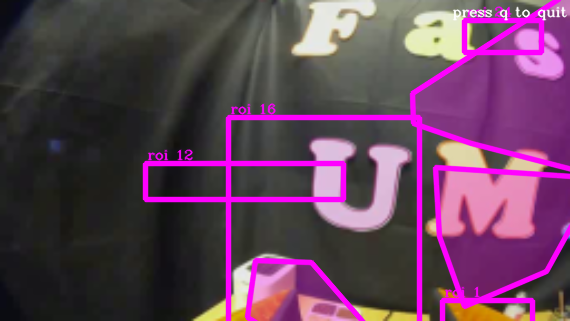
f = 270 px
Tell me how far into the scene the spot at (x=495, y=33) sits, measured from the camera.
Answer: About 567 mm
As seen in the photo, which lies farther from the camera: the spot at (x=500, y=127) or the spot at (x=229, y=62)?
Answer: The spot at (x=229, y=62)
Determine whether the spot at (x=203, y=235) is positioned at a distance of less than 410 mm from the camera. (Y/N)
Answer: N
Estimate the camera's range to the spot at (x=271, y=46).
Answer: About 897 mm
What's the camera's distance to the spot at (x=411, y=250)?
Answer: About 639 mm
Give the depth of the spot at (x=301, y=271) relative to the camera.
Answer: About 767 mm
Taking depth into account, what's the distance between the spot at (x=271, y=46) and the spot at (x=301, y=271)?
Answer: About 871 mm
